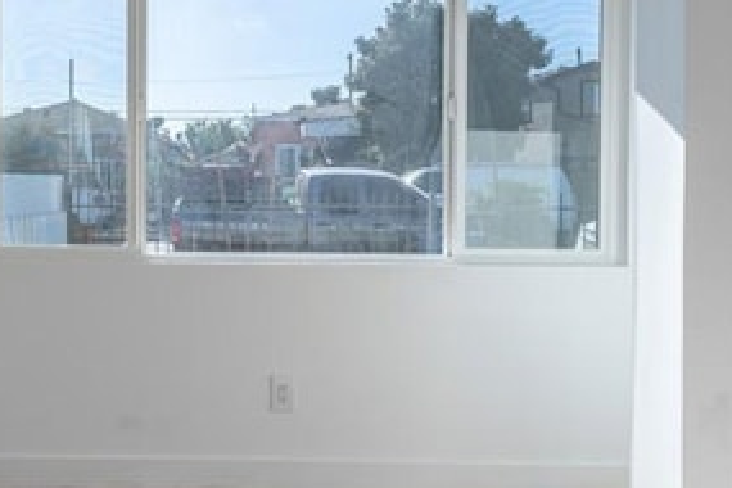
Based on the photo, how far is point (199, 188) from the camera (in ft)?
8.80

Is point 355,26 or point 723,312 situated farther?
point 355,26

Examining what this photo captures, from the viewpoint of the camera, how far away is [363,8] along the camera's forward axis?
2.68 metres

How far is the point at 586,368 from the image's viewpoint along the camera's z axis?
114 inches

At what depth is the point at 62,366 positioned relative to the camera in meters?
2.57

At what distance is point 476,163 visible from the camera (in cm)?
282

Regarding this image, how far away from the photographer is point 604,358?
114 inches

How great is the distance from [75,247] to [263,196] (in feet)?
2.67

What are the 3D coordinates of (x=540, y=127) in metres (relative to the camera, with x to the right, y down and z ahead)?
(0.69, -0.50, 2.84)

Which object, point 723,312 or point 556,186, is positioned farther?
point 556,186

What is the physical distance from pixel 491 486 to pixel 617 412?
59 centimetres

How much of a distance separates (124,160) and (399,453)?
1.64 m

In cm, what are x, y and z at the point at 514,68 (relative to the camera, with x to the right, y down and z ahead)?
(59, -74, 280)

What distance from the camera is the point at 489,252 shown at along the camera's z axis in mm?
2848

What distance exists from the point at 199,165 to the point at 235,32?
1.91 feet

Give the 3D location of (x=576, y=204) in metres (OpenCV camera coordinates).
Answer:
(0.83, -0.19, 2.91)

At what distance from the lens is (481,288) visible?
280 centimetres

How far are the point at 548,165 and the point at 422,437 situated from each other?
1.23 meters

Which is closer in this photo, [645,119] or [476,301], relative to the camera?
[645,119]

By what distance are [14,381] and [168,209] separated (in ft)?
3.08

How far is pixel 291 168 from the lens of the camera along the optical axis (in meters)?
2.73
